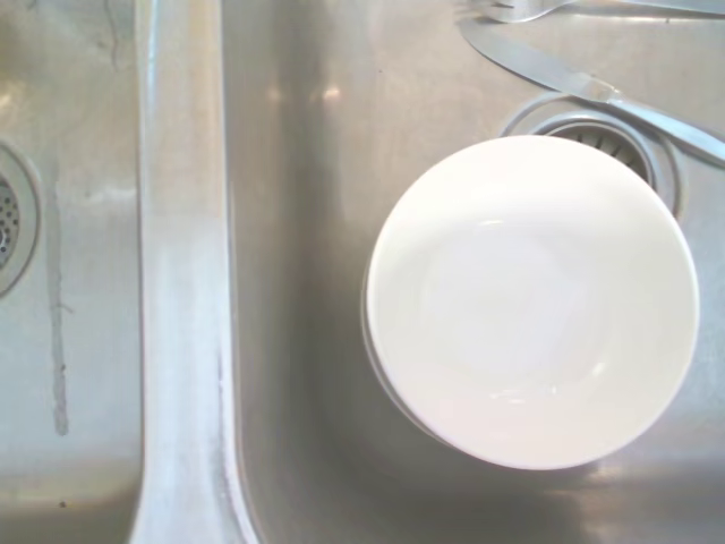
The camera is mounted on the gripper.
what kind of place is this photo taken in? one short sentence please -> it's the inside of a stainless steel double sink.
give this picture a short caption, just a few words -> white bowls and cutlery in a metal sink
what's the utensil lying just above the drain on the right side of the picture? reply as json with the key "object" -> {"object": "knife"}
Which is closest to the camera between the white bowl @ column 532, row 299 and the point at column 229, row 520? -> point at column 229, row 520
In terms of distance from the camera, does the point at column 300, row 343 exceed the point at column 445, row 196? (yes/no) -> yes
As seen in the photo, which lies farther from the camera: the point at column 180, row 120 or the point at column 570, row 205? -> point at column 570, row 205
